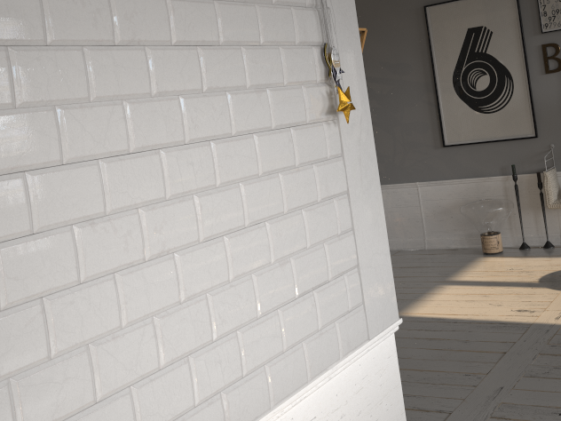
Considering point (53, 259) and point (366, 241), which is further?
point (366, 241)

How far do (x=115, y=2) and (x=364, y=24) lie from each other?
557 centimetres

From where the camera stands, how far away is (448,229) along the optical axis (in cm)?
694

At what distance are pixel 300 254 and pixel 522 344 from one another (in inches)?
91.6

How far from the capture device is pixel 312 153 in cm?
236

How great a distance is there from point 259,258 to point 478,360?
2310 mm

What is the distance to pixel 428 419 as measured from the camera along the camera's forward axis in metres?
3.44

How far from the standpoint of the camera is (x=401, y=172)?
23.2ft

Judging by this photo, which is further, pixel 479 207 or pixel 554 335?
pixel 479 207

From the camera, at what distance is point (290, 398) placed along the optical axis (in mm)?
2197

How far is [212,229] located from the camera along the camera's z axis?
6.39 ft

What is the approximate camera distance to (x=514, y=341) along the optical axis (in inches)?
168

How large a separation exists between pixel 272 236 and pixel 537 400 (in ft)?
6.12

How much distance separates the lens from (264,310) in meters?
2.11

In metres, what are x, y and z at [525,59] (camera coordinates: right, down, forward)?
(1.98, -1.22, 6.27)

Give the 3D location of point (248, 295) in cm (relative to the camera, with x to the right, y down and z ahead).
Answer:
(-8, 21, 206)

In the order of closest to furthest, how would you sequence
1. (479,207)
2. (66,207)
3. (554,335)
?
(66,207)
(554,335)
(479,207)

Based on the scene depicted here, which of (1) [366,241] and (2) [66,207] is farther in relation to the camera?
(1) [366,241]

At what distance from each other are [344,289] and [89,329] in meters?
1.05

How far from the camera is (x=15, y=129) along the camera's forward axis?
1467mm

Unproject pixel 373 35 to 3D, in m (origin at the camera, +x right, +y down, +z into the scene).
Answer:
(0.84, -1.58, 6.98)

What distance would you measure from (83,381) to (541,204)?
5.39m

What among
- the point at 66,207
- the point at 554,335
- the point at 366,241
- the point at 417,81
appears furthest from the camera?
the point at 417,81
